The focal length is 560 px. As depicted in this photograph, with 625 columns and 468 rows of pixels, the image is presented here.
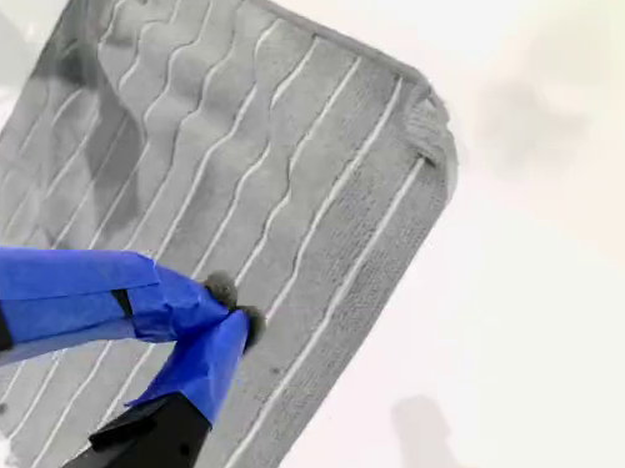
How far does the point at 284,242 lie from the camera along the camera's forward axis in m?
0.25

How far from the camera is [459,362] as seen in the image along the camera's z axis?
226 millimetres

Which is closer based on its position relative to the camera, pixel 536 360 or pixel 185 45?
pixel 536 360

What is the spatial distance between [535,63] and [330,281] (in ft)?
0.38

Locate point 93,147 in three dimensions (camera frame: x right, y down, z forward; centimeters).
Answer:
(-12.4, -4.9, 31.7)

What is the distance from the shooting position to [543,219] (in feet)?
0.71

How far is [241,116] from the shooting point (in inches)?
10.61

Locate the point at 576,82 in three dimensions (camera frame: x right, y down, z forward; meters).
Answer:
(0.096, -0.055, 0.215)

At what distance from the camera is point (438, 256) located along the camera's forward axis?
0.24 metres

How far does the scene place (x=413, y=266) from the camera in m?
0.24

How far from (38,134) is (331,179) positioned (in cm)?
21.5

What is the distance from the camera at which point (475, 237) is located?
22.9 cm

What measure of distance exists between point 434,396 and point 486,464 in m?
0.03

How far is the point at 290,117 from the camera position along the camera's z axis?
0.849 ft

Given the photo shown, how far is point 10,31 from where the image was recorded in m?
0.39

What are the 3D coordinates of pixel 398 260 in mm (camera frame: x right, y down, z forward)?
(35, 11, 233)

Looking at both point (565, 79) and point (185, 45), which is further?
point (185, 45)

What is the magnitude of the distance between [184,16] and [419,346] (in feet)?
0.68

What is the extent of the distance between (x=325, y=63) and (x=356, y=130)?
0.04 meters

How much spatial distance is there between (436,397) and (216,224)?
0.405 feet
